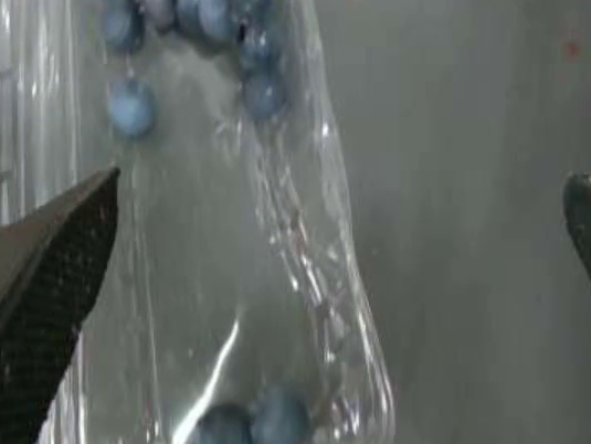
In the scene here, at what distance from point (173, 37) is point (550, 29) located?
0.594 ft

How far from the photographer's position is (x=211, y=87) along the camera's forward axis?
23.9cm

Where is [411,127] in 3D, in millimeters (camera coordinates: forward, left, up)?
(237, -52, 32)

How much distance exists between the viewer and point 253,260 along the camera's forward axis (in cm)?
22.0

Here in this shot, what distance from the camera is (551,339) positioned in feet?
0.705

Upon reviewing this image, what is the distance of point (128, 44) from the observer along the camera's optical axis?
0.240m

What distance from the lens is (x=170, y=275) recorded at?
0.217m

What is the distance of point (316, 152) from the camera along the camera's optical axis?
0.762ft

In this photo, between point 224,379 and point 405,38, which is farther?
point 405,38

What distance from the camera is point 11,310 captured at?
0.254 feet

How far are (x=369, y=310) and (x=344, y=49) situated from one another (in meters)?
0.093

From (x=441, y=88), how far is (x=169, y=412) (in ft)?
0.512

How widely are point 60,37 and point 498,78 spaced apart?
0.674 ft

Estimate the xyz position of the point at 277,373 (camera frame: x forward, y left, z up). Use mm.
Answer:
(209, 7, -44)

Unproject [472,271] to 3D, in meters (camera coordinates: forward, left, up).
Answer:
(0.221, -0.073, -0.015)

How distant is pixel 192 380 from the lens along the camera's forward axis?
0.680 ft

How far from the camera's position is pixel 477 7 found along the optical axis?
0.255m

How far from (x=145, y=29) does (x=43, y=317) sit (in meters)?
0.180

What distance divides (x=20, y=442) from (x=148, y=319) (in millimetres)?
131
